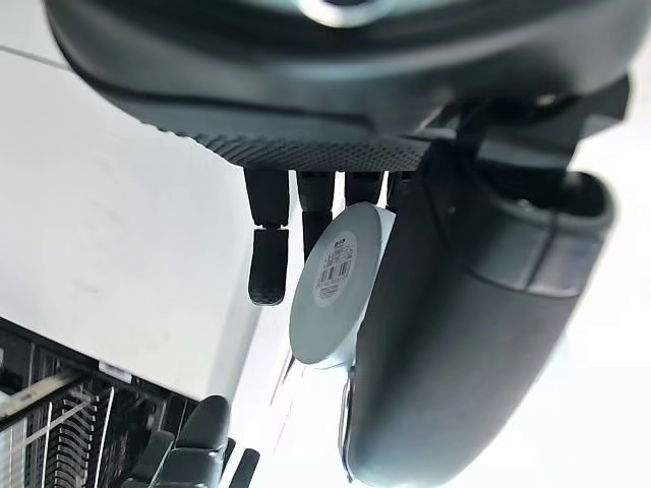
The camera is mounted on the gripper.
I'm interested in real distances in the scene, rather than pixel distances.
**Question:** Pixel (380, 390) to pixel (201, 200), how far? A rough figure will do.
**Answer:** 43 centimeters.

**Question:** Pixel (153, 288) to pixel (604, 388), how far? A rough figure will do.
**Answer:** 77 centimeters.

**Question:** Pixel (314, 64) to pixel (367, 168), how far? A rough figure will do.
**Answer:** 6 centimeters.

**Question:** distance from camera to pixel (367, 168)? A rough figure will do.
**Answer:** 10 centimeters.

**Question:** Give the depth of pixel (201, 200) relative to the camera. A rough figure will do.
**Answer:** 42 centimeters.

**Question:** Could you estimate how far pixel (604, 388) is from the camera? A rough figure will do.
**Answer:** 52 centimeters.

